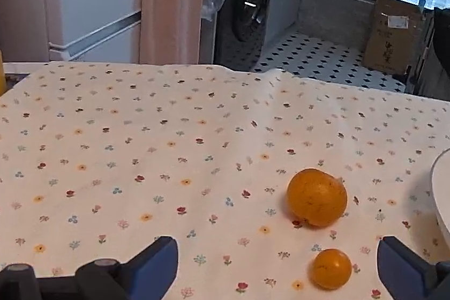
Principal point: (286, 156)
[request] Please provide the camera-relative position of the small kumquat as an (x, y, z) triple in millimeters, using the convention x right, y down, z forward.
[reply] [32, 75, 240]
